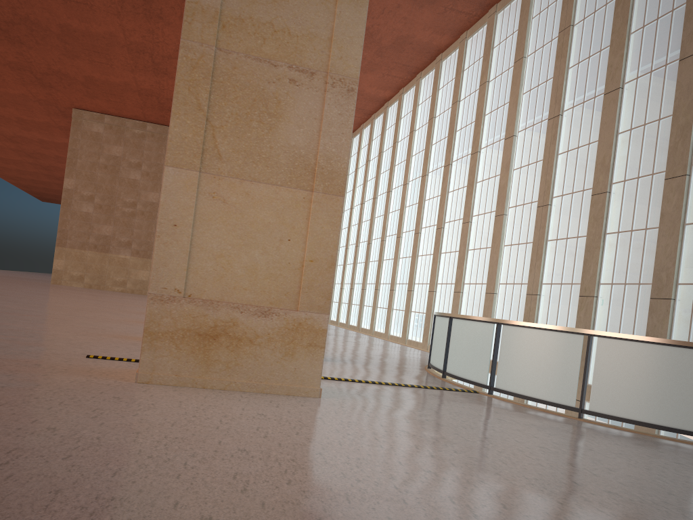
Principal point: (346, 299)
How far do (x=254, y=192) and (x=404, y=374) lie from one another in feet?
25.0

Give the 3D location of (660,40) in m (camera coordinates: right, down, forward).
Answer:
(9.75, -8.03, 18.57)

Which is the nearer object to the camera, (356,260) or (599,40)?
(599,40)

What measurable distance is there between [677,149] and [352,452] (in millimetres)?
15225

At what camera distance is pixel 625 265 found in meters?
18.8

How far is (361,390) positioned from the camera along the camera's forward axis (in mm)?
11984

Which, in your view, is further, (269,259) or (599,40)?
(599,40)

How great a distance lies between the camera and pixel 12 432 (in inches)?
233

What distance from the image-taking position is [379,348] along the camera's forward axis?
2508 cm

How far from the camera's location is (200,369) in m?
9.87

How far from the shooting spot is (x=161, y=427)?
22.6ft

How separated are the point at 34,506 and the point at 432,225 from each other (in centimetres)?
3164

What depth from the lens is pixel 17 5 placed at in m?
36.7

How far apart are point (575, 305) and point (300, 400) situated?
46.8ft

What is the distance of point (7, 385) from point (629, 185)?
59.6 feet

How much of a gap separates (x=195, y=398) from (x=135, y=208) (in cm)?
5590

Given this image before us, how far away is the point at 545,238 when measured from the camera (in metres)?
23.1

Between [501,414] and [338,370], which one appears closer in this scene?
[501,414]

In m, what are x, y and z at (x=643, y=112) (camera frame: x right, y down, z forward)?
(9.38, -5.90, 18.89)

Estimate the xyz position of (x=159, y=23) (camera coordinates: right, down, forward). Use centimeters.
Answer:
(-1150, -1695, 3681)

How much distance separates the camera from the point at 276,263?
401 inches

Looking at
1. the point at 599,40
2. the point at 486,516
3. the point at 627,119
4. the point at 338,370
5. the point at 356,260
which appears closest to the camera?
the point at 486,516

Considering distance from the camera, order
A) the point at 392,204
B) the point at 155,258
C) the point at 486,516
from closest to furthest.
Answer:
1. the point at 486,516
2. the point at 155,258
3. the point at 392,204
